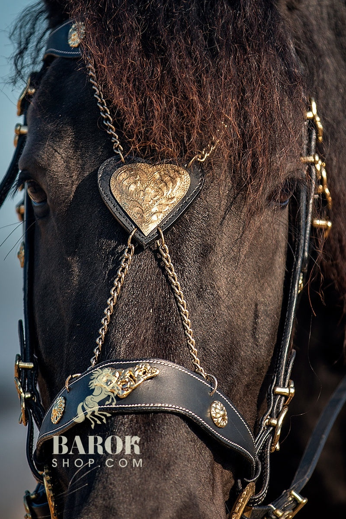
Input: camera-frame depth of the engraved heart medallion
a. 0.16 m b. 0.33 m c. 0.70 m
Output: c
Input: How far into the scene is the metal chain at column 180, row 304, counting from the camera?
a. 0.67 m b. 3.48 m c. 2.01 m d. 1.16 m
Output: a
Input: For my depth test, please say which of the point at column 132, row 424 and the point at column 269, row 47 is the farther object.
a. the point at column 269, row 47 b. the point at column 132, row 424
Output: a
